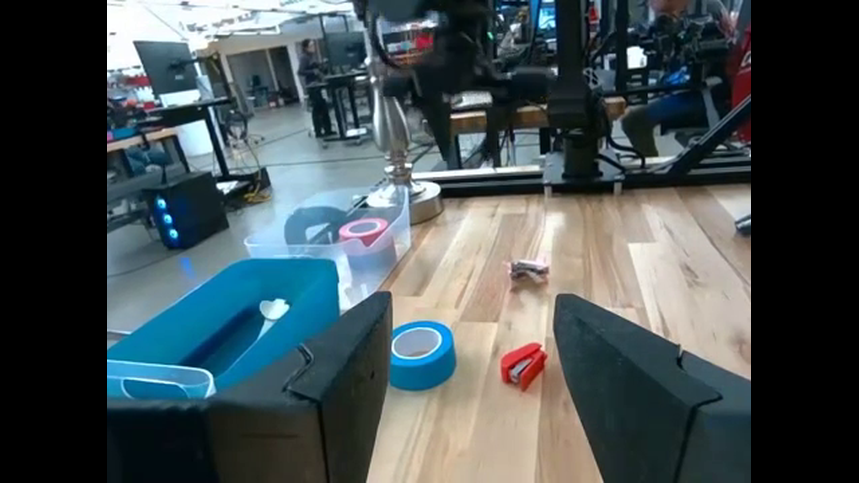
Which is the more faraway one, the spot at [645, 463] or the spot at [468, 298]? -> The spot at [468, 298] is further away.
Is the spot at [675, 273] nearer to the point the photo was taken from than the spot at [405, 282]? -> Yes
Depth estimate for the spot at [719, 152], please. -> Close to 74.2 centimetres.
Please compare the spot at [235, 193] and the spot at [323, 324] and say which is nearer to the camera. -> The spot at [323, 324] is closer.
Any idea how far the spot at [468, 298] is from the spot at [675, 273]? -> Straight line: 22.2 centimetres.
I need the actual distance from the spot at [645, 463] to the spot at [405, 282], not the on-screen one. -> Just about 46.7 centimetres.
